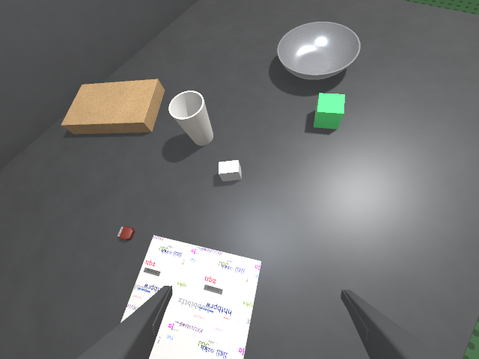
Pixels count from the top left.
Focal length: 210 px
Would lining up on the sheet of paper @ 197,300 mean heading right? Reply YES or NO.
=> NO
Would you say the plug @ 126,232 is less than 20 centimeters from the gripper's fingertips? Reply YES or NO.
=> NO
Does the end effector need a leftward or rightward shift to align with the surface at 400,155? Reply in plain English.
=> Measured against the claw, the surface at 400,155 lies right.
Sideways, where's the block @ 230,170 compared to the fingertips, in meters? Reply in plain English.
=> The off-center distance of the block @ 230,170 from the gripper centerline is 0.032 meters left.
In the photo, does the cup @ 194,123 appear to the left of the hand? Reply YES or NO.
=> YES
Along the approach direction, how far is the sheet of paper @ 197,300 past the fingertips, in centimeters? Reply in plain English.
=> The axial distance from the jaws to the sheet of paper @ 197,300 is 18.5 centimeters.
